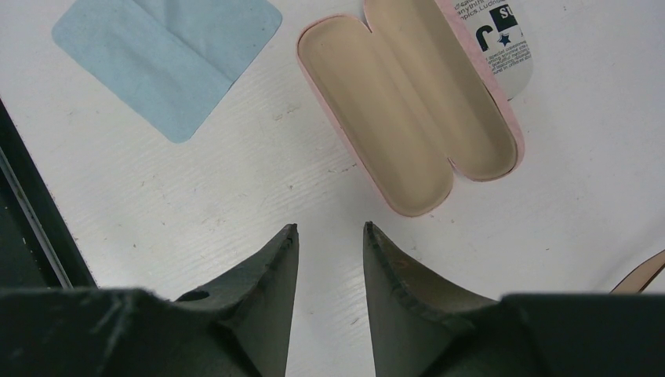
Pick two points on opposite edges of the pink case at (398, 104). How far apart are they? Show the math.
Physical span ≈ 11.0 cm
Endpoints: (343, 136), (482, 57)
Apparent span = √((482 - 343)² + (136 - 57)²) = 160 px
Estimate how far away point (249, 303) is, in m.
0.07
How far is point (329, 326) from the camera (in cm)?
26.5
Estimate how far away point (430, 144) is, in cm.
26.5
